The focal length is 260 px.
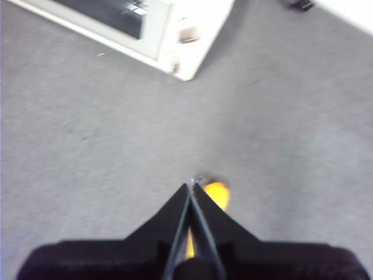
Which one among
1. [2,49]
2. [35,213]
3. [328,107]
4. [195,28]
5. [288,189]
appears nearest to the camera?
[195,28]

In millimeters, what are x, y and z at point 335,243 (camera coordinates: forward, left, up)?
(510, -279, -202)

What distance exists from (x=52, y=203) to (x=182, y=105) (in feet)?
0.880

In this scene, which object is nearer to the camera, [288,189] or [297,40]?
[288,189]

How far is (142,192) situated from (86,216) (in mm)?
91

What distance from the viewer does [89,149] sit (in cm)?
42.7

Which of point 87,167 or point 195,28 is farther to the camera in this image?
point 87,167

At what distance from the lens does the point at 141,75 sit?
48.4 cm

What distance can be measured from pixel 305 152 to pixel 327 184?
7.8cm

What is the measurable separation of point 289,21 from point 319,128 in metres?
0.263

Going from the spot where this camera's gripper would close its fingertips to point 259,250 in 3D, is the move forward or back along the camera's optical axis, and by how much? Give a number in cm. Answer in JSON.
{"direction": "back", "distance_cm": 7.8}

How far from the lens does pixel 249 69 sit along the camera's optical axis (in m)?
0.557

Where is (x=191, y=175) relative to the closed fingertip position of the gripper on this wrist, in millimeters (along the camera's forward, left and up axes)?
(331, -2, -39)

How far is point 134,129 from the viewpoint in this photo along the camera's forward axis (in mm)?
456

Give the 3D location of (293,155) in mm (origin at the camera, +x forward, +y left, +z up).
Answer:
(533, -207, -33)

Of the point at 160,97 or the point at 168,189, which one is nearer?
the point at 168,189

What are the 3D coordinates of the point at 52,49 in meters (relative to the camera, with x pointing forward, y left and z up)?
(0.449, 0.235, 0.152)

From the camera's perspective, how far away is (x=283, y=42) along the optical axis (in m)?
0.601

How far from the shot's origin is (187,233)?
117mm

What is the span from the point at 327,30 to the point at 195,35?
0.463 m

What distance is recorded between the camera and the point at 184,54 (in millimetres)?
399

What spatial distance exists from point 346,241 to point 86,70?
0.585 m

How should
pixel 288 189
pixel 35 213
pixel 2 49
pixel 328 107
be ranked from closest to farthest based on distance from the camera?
pixel 35 213
pixel 2 49
pixel 288 189
pixel 328 107

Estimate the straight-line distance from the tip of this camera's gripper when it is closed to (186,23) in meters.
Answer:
0.271

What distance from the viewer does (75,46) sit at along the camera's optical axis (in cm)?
46.2

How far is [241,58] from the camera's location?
55.9cm

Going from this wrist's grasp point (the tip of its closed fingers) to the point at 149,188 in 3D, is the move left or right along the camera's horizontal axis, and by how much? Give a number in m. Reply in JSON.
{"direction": "left", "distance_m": 0.069}
